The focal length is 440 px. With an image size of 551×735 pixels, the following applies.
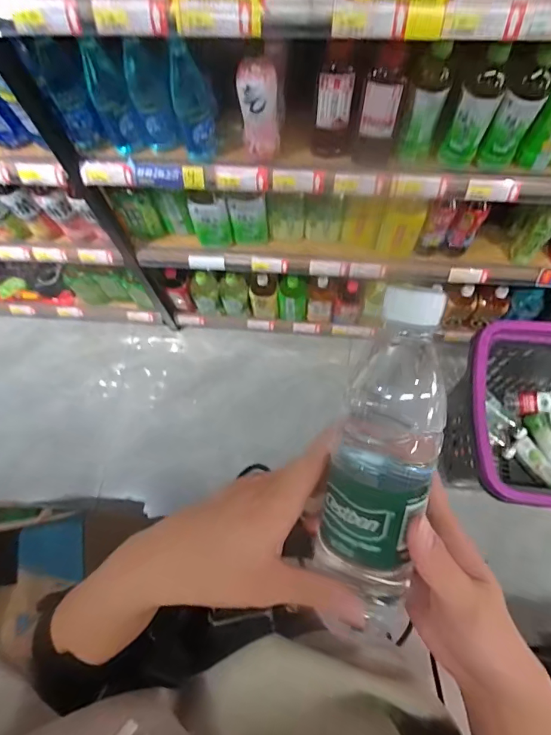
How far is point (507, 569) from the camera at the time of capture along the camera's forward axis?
1338 millimetres

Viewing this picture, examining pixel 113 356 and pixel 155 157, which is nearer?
pixel 155 157

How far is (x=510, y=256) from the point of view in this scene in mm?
1072

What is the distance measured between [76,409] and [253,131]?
113.9 cm

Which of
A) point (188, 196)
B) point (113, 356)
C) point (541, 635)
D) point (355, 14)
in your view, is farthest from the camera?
point (113, 356)

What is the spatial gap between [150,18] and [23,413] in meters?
1.28

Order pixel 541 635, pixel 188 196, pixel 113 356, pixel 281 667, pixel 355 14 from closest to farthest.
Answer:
pixel 281 667, pixel 355 14, pixel 188 196, pixel 541 635, pixel 113 356

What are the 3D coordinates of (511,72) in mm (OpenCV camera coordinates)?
(345, -431, 640)

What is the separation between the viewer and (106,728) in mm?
254

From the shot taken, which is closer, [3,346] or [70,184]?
[70,184]

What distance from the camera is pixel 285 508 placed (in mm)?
279

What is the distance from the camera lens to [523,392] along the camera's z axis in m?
1.36

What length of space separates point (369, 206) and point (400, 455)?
837 mm

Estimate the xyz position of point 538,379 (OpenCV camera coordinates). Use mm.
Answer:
(831, 39, 1385)

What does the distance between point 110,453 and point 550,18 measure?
1.52 m

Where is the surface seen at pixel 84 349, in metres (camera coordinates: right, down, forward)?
(-0.660, -0.061, 1.513)

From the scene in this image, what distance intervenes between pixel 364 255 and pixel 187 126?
538 millimetres

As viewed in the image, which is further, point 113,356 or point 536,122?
point 113,356

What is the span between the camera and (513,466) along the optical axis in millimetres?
1364

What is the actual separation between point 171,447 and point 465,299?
108.0 centimetres

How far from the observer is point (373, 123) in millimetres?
726

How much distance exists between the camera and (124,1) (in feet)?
1.82

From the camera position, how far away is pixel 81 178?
84.8 centimetres
